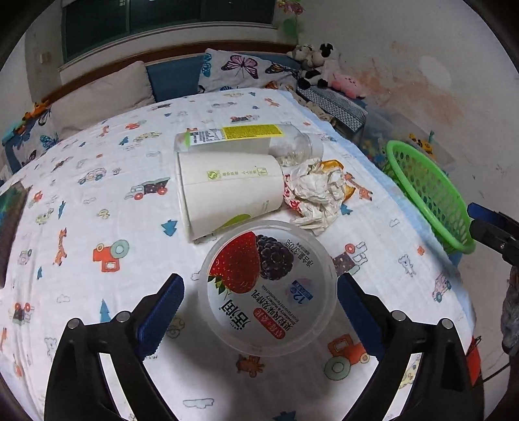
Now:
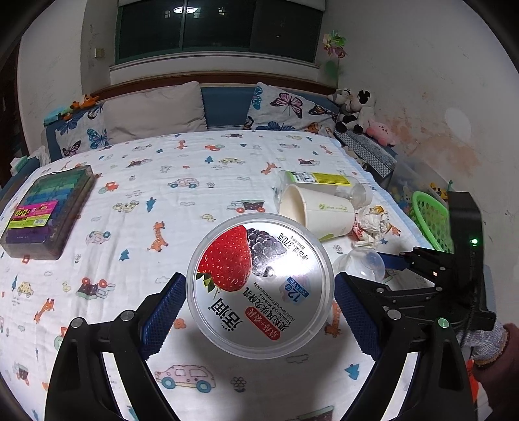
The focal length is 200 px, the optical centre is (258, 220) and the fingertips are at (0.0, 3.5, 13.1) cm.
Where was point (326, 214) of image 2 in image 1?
[225, 184]
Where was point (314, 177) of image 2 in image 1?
[224, 133]
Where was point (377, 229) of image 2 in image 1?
[323, 198]
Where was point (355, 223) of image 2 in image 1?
[286, 191]
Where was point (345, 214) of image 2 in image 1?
[264, 180]
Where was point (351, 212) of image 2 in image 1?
[276, 175]
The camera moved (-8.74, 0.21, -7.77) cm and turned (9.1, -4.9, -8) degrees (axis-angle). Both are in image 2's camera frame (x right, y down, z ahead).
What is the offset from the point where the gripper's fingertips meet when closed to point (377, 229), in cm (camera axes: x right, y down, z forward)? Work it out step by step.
Match in image 1: (323, 198)
Lens distortion: too large to triangulate
Depth: about 22.4 cm
Right of the camera: about 15.1 cm
Down from the camera: about 1.2 cm
From the fingertips = (right, down, depth) - fingertips = (15.1, 1.2, 22.4) - (0.0, 3.5, 13.1) = (15.1, -2.3, 9.3) cm
Is that point where the fingertips would close? no
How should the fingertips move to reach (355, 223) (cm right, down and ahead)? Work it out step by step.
Match in image 1: (286, 191)
Lens distortion: too large to triangulate
Depth: about 23.8 cm
Right of the camera: about 12.6 cm
Down from the camera: about 0.4 cm
From the fingertips = (right, down, depth) - fingertips = (12.6, 0.4, 23.8) - (0.0, 3.5, 13.1) = (12.6, -3.1, 10.7) cm
Is that point where the fingertips would close? no
